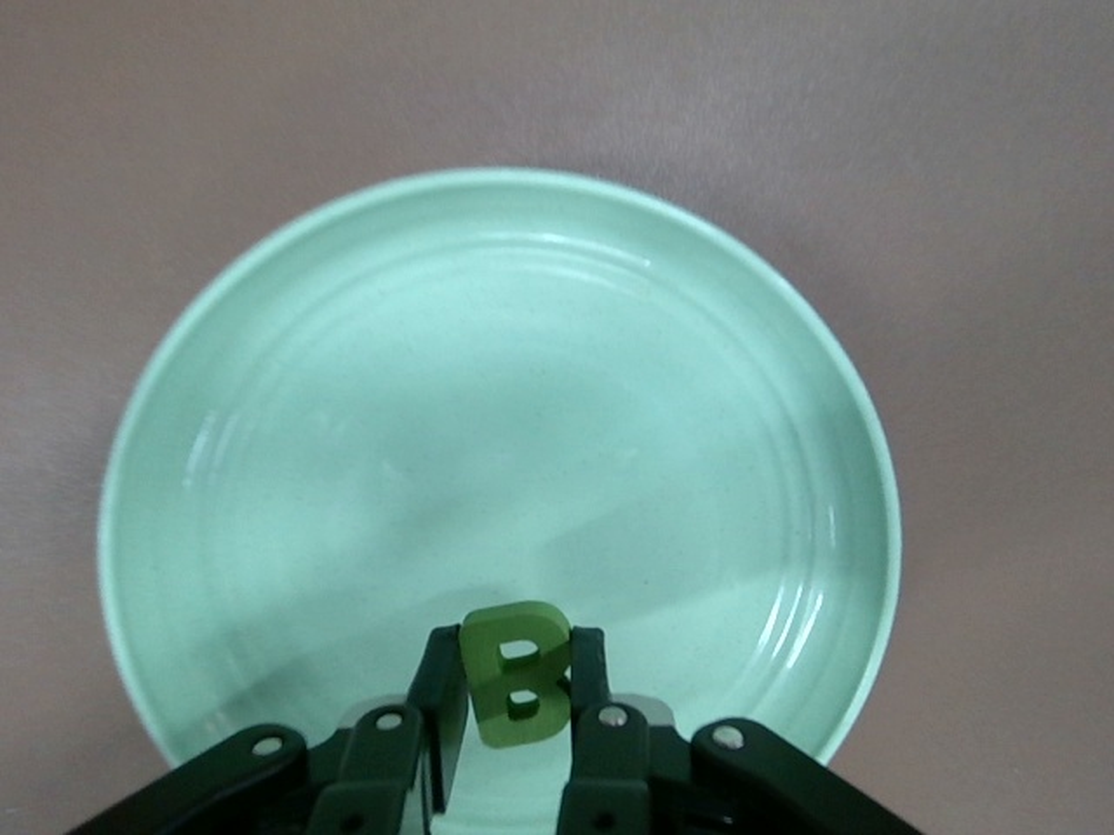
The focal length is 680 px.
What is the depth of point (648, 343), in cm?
17.8
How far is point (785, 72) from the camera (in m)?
0.172
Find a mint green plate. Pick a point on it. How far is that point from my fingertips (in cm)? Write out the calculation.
Where the fingertips would meet: pixel (516, 665), depth ≈ 16.4 cm
Mint green plate: pixel (474, 390), depth ≈ 18.0 cm
Ahead = object depth - fingertip depth = 18.0 - 16.4 = 1.6 cm
Right of the fingertips ≈ -1.2 cm
Down from the fingertips ≈ -6.8 cm
Total distance = sqrt(ahead^2 + right^2 + down^2) = sqrt(1.6^2 + (-1.2)^2 + (-6.8)^2) = 7.1 cm
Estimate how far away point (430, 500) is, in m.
0.185
